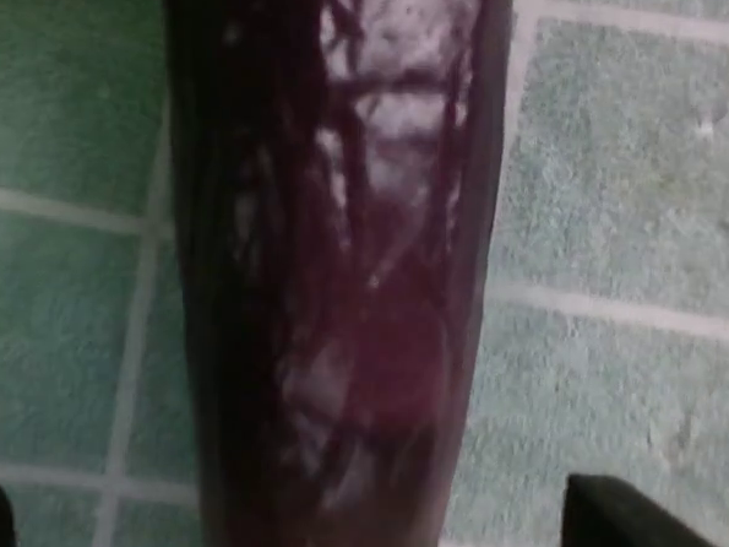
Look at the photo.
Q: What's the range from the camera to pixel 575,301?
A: Approximately 6 in.
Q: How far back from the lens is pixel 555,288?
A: Approximately 6 in.
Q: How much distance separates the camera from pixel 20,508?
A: Approximately 6 in.
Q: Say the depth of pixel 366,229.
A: Approximately 5 in.
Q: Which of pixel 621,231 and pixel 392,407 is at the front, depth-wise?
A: Pixel 392,407.
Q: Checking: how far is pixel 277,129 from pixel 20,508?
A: Approximately 3 in.
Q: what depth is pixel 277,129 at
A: Approximately 4 in.
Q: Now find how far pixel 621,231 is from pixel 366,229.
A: Approximately 2 in.
